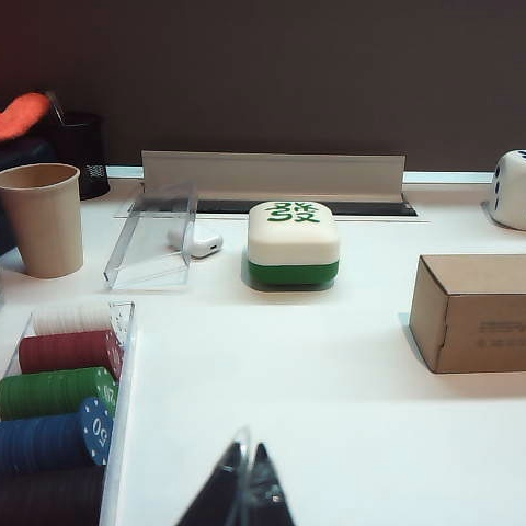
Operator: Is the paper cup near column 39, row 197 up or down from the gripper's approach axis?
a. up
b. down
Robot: b
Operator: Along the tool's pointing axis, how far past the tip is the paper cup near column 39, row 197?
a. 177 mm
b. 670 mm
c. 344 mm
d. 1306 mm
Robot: c
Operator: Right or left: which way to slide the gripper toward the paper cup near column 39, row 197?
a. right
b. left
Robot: b
